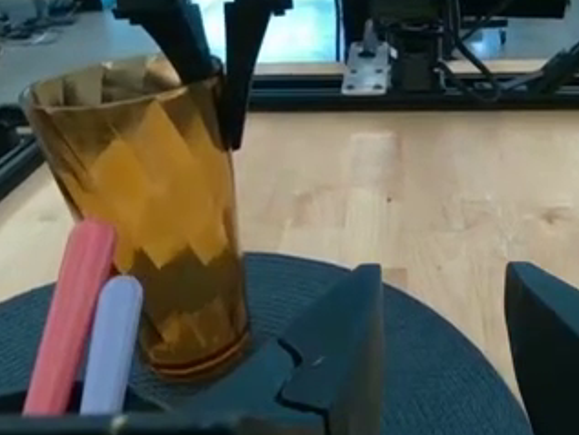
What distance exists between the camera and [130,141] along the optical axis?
259 mm

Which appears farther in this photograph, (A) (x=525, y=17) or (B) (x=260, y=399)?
(A) (x=525, y=17)

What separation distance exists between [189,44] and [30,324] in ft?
0.738

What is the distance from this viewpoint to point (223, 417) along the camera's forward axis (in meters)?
0.037

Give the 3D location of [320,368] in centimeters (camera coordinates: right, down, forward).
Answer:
(0.4, 1.7, 6.8)

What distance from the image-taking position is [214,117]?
0.916 ft

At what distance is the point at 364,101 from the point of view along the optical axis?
0.649m

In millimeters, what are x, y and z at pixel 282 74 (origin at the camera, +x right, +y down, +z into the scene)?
(-7, -174, 720)

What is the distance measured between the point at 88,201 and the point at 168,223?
0.035m

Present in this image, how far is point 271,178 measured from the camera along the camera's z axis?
0.540 metres

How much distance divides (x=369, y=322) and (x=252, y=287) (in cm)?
32.8

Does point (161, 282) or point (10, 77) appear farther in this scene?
point (10, 77)

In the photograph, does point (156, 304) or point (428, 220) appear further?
point (428, 220)

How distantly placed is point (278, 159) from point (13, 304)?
252 millimetres

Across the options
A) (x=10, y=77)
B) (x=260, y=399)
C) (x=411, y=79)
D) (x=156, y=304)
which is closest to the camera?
(x=260, y=399)

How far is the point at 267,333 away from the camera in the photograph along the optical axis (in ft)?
1.209

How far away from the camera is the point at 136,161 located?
0.865 ft

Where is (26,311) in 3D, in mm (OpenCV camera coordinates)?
(-164, 59, 408)

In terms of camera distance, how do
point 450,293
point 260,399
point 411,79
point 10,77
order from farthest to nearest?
1. point 10,77
2. point 411,79
3. point 450,293
4. point 260,399

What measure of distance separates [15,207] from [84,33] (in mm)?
4055

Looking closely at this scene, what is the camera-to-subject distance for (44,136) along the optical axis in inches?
10.52

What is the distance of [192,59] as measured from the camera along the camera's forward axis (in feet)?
0.882

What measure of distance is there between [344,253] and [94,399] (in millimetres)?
231
